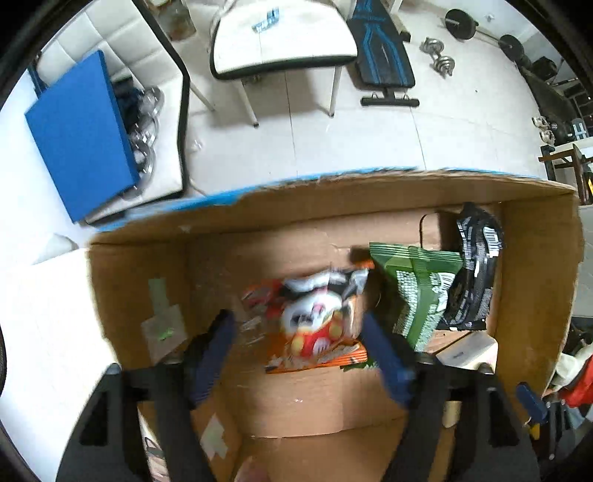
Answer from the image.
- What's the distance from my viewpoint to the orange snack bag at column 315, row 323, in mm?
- 133 millimeters
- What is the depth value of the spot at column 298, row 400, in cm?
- 19.3 centimeters
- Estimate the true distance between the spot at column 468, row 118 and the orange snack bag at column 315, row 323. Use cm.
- 141.4 centimeters
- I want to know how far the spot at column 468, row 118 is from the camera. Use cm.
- 83.8 centimeters
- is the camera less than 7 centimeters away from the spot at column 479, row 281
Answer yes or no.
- no
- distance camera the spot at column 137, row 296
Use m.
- 0.110 meters
